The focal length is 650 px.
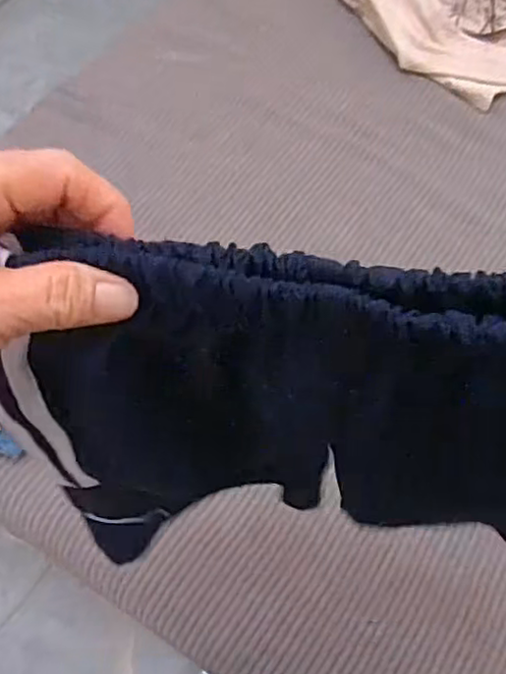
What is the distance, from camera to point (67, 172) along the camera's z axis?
0.220 m

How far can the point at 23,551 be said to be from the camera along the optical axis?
121.6 cm

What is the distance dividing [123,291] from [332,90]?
1.030 metres

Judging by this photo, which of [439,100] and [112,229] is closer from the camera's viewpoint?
[112,229]

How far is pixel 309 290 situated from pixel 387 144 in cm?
102.5

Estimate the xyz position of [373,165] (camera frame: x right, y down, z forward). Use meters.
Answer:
(0.212, -0.295, 1.155)

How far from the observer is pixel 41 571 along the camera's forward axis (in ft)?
3.938

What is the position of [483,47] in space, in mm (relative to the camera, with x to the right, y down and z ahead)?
(421, -522, 1218)

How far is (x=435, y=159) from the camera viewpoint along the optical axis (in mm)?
1170

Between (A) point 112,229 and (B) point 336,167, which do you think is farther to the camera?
(B) point 336,167

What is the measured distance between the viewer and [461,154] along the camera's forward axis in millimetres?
1165

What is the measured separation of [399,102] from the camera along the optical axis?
1.168 metres

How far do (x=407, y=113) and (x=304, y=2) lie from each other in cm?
34.3

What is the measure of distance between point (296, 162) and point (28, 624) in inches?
37.42

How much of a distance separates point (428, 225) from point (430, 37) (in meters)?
0.422

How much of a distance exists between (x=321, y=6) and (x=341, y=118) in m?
0.297

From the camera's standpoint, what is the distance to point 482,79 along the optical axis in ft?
3.951

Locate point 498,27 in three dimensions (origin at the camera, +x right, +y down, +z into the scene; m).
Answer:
(0.437, -0.545, 1.192)

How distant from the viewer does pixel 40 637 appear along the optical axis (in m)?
1.152

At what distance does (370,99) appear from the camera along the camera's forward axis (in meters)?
1.160
